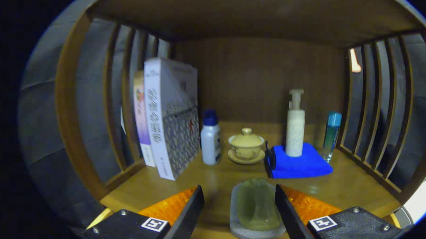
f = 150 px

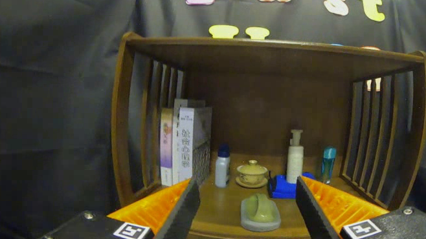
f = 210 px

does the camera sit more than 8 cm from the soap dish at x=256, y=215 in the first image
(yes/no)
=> Yes
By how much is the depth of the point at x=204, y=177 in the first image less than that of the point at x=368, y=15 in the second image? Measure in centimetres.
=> 66.1
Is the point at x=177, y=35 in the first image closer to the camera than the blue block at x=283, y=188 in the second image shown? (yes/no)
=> Yes
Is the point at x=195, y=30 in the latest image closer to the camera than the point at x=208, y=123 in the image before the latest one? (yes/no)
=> No
